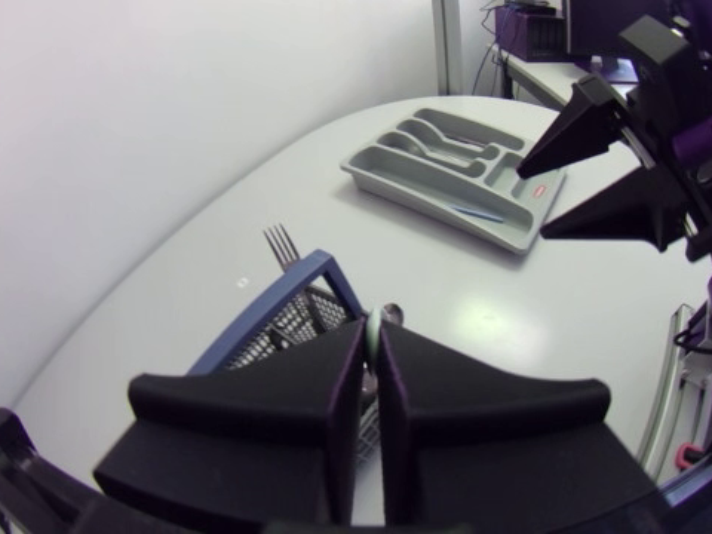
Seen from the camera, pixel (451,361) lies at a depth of 6.7 centimetres.
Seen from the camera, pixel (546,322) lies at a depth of 38.9 centimetres.
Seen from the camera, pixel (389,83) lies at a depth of 99.1 centimetres.
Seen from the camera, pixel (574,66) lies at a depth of 94.4 centimetres.
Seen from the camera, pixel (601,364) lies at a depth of 33.1 centimetres.
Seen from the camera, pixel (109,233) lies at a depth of 55.4 centimetres.
